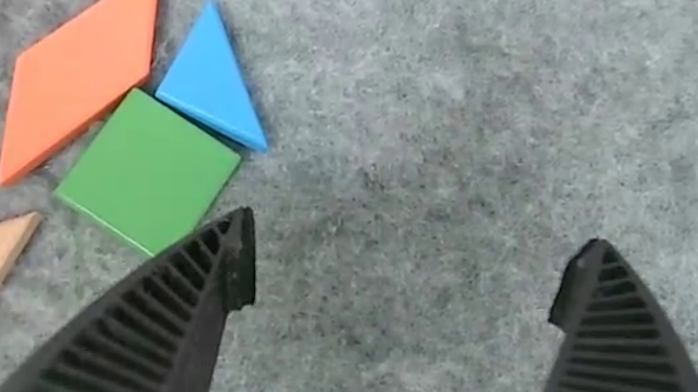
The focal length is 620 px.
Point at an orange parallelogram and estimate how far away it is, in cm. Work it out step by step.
Position in the image: (77, 90)
Edges: (48, 34), (108, 112)
Apparent size = sqrt((108 - 48)^2 + (112 - 34)^2) = 98 px
Real size: about 2.7 cm
Depth = focal length * real size / apparent size = 620 * 2.7 / 98 = 17.1 cm
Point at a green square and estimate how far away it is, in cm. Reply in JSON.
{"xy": [151, 174], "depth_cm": 16.7}
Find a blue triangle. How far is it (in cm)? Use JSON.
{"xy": [210, 80], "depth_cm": 17.6}
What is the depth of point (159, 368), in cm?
8.7
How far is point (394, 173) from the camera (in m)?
0.185
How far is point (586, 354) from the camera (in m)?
0.092
